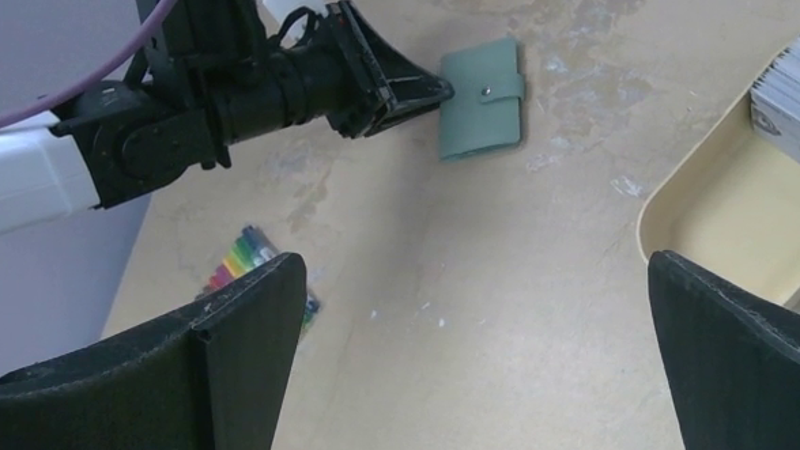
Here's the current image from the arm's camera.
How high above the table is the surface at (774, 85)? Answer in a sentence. The surface at (774, 85) is 0.058 m above the table.
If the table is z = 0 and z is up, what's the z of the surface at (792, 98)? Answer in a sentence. Relative to the table, the height of the surface at (792, 98) is 0.059 m.
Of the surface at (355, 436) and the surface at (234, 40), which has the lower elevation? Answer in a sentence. Of the surface at (355, 436) and the surface at (234, 40), the surface at (355, 436) is lower.
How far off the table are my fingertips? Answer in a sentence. The fingertips are 0.279 m off the table.
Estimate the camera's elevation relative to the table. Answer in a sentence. The lens's height over the table is 0.406 m.
